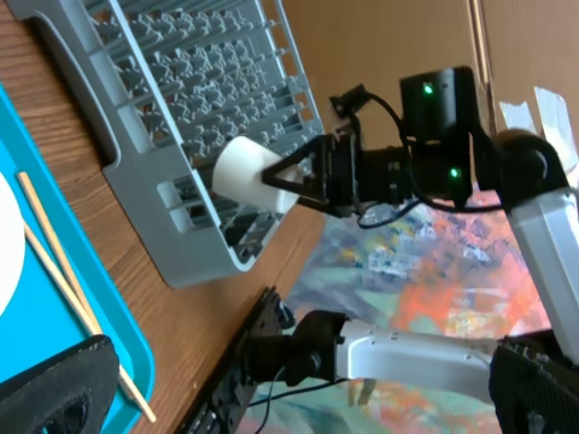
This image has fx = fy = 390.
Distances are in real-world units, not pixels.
The straight-line distance between the spot at [374, 274] and the spot at [306, 408] is 55.2 cm.
The camera depth at the spot at [499, 333] is 102.4 cm.
The spot at [148, 168] lies at a distance from the spot at [498, 282] of about 90.5 cm.
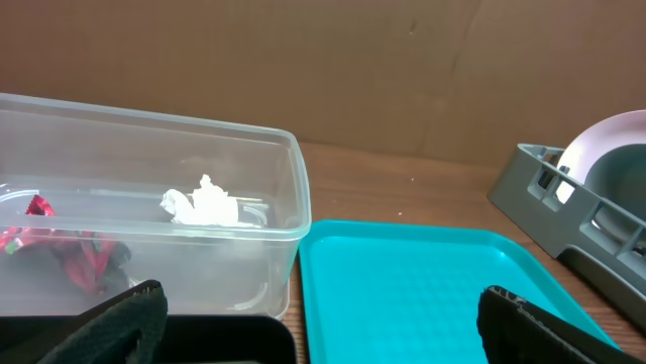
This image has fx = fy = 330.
The straight-line distance between the spot at [426, 214] and the spot at [581, 88] is 46.2 cm.
The camera depth at the spot at [256, 289] is 25.9 cm.
The spot at [308, 217] lies at a distance from the spot at [256, 289] of about 7.5 cm.
